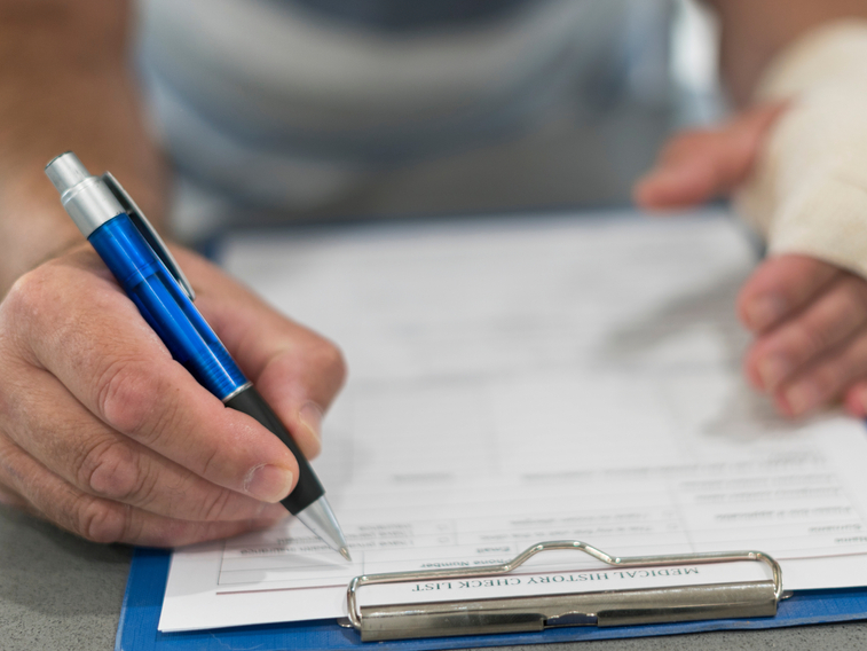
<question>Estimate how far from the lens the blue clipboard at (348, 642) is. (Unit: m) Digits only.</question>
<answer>0.312</answer>
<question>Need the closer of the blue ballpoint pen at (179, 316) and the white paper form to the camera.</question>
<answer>blue ballpoint pen</answer>
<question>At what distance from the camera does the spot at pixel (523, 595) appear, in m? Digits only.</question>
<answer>0.321</answer>
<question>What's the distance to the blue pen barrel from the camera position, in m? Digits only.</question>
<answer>0.328</answer>
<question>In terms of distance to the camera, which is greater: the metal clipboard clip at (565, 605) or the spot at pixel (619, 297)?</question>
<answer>spot at pixel (619, 297)</answer>
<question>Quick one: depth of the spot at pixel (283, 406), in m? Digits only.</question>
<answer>0.340</answer>
